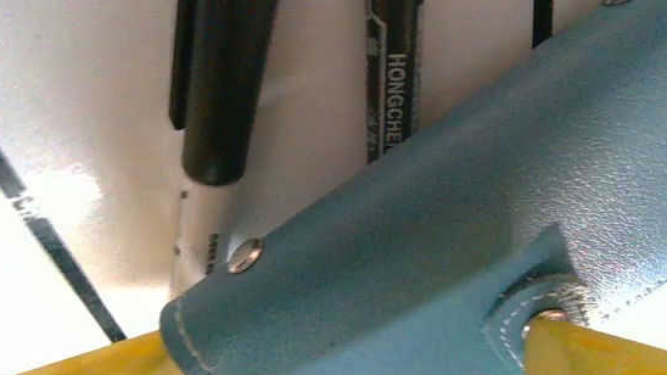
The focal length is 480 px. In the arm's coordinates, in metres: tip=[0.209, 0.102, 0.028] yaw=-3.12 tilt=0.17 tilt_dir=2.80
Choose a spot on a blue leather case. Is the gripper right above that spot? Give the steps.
Blue leather case: at (582, 178)
Going straight down, the gripper lands at: (364, 348)
Offset right in the picture ≈ 0.038 m
Offset up in the picture ≈ 0.034 m
Picture right, in the arm's axes = (cos(yaw), sin(yaw)) = (cos(-3.12), sin(-3.12)) = (-1.000, -0.022)
Picture up, in the arm's axes = (-sin(yaw), cos(yaw)) = (0.022, -1.000)
Move = offset right * picture right + offset up * picture up = 0.038 * (-1.000, -0.022) + 0.034 * (0.022, -1.000) = (-0.037, -0.035) m
Goal = tip + move = (0.209, 0.102) + (-0.037, -0.035) = (0.172, 0.067) m
Length of the move = sqrt((-0.037)^2 + (-0.035)^2) = 0.051 m
Lined up (within 0.02 m)? 0.051 >= 0.02, so no
